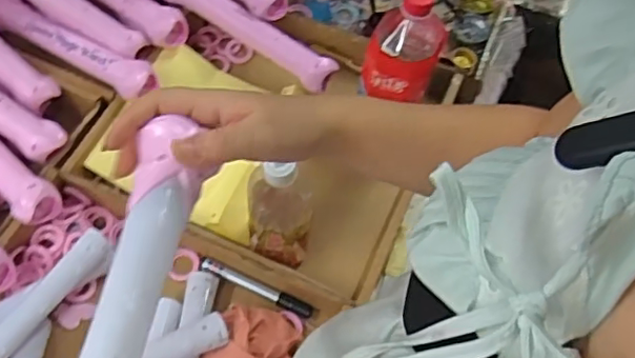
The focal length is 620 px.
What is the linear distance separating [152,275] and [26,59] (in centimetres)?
55.3

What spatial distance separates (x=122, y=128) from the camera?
1.193 feet

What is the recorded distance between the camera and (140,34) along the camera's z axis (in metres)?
0.764

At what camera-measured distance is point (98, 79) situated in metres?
0.747

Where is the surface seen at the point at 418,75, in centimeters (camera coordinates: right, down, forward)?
(10.8, -11.1, 67.0)

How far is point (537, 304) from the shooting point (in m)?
0.221

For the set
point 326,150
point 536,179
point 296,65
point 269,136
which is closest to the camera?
point 536,179

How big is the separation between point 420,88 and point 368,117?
290 millimetres

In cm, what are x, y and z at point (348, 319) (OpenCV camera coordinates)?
(2.1, 9.6, 42.9)

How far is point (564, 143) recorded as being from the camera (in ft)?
0.816

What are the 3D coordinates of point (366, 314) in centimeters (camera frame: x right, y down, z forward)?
(3.1, 8.8, 40.8)

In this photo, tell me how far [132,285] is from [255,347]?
33.4 cm

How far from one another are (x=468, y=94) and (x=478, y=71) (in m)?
0.042

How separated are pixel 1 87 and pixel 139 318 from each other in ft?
1.696

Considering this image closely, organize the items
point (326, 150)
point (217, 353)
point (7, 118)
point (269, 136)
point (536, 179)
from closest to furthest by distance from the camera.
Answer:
1. point (536, 179)
2. point (269, 136)
3. point (326, 150)
4. point (217, 353)
5. point (7, 118)

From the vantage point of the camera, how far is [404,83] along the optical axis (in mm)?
679

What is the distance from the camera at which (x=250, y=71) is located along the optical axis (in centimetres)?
83.1

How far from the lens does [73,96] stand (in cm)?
75.4

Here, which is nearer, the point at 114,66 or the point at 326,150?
the point at 326,150

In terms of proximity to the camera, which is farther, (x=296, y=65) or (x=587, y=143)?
(x=296, y=65)

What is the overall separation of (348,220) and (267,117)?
36.5 centimetres

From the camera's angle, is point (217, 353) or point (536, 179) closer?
point (536, 179)

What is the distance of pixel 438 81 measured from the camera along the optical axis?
0.798 m
